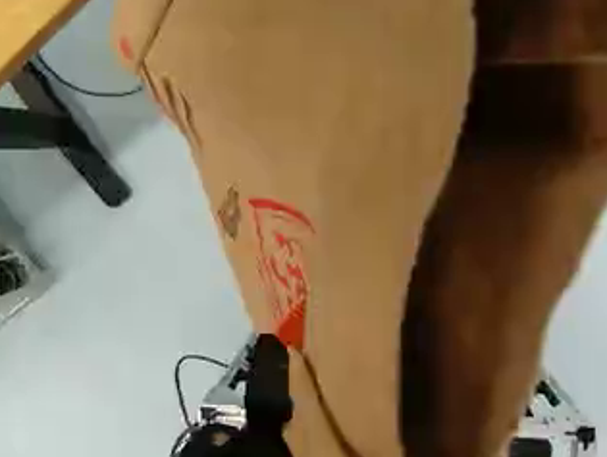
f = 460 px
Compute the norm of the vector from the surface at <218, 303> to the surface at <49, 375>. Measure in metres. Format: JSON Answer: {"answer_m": 0.58}
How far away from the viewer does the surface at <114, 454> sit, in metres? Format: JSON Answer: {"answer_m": 1.38}
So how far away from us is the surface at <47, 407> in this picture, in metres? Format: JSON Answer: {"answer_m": 1.39}
